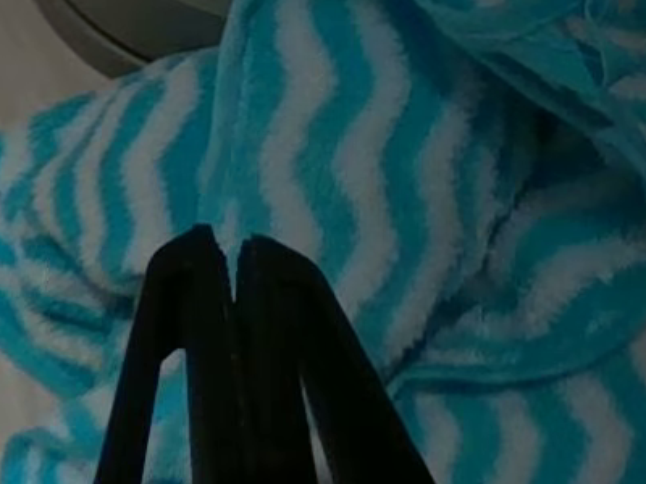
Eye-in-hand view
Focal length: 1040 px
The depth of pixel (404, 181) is 23.6 cm.
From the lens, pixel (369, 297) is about 22.9 cm away.
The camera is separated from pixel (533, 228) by 26.0 cm.
